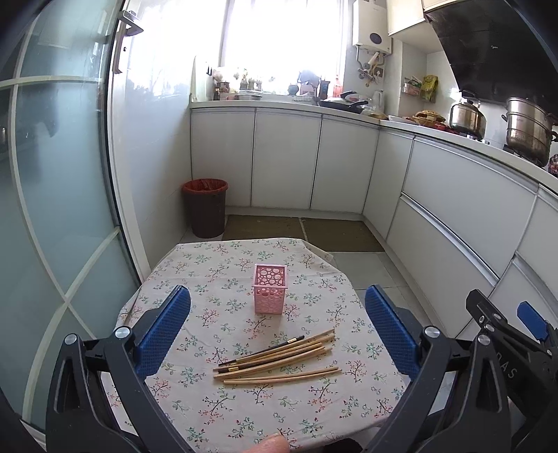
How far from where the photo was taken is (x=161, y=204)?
0.911 meters

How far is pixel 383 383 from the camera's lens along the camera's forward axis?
33.0 cm

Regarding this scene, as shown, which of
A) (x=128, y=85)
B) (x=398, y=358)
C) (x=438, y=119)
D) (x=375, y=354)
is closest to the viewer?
(x=398, y=358)

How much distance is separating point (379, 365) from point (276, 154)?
121.5 cm

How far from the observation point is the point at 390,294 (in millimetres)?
929

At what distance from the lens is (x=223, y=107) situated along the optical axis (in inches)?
43.67

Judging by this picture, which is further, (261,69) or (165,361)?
(261,69)

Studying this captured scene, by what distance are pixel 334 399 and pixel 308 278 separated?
36.8 centimetres

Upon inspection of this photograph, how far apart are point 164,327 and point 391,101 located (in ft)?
6.532

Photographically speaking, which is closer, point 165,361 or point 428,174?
point 165,361

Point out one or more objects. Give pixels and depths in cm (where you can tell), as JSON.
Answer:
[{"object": "table", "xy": [195, 411]}, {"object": "red-lined bin", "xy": [205, 207], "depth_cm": 113.6}]

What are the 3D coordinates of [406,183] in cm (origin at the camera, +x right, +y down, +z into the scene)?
(67.3, -23.7, 98.1)

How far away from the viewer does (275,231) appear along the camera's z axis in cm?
136.5

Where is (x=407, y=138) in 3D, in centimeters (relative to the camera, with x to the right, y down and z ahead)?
(68.6, -48.4, 93.1)

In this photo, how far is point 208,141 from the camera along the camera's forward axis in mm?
1210

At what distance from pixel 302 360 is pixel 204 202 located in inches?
37.43

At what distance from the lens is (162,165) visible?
87.4 centimetres

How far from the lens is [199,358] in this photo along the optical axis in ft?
1.214
